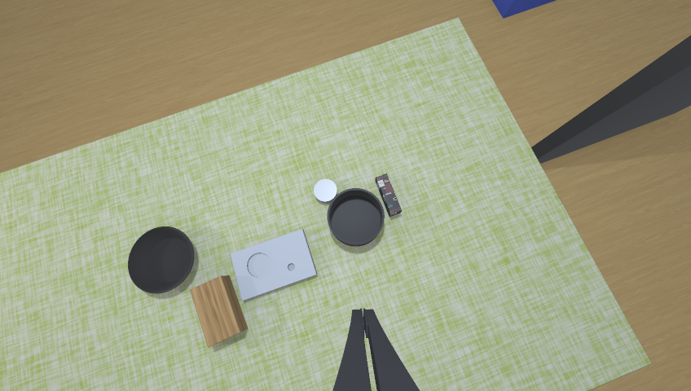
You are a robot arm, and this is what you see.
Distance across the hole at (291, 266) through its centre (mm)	11
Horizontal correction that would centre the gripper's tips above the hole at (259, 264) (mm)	152
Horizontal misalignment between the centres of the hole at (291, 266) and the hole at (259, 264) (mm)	49
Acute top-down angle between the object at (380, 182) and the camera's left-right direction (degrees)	71
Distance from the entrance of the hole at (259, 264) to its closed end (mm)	4
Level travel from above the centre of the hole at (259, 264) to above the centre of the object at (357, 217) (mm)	163
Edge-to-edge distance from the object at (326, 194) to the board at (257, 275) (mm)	52
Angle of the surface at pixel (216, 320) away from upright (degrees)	90
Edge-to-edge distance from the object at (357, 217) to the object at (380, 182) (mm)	9
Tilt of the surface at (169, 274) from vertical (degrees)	90
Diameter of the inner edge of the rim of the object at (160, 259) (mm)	96
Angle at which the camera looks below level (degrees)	76
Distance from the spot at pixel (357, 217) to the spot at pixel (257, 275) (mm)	176
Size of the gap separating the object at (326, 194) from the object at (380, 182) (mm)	64
